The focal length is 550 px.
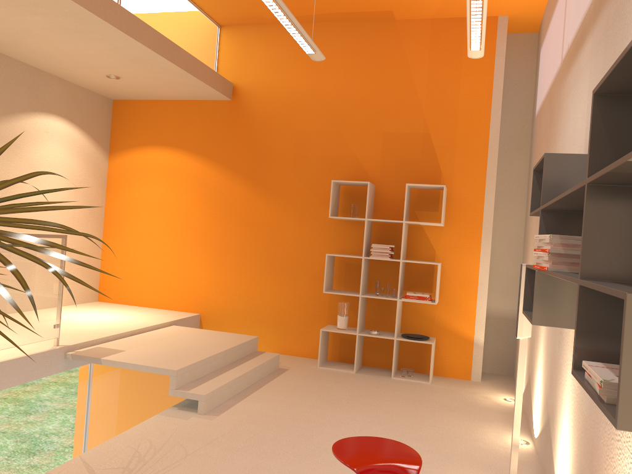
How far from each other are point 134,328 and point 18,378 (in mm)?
1495

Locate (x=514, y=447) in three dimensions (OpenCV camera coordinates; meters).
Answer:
(1.19, 1.26, 3.28)

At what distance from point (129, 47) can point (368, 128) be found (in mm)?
2608

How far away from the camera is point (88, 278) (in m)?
6.83

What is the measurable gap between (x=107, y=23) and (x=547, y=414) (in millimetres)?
4303

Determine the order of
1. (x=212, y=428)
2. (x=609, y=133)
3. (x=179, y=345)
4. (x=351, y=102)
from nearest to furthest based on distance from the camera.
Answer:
(x=609, y=133) < (x=212, y=428) < (x=179, y=345) < (x=351, y=102)

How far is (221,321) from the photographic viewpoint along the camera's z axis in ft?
21.5

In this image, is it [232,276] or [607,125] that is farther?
[232,276]

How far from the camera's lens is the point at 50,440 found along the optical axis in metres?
4.39

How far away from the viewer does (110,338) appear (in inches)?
196

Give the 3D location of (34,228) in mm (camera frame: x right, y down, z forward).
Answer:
(-1087, -32, 2111)

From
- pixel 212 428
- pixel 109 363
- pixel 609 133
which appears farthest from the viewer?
pixel 109 363

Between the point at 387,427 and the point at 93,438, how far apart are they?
269cm

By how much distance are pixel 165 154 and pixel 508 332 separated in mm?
4603

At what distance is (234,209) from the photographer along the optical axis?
21.4 ft

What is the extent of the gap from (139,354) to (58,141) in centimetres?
299

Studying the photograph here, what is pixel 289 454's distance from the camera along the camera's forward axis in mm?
3460

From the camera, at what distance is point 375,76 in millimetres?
6104

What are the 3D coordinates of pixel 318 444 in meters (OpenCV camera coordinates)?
(0.01, 1.39, 3.66)

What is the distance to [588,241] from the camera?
1503 millimetres

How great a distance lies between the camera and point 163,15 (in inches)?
216

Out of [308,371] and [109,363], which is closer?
[109,363]

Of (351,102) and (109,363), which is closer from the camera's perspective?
(109,363)
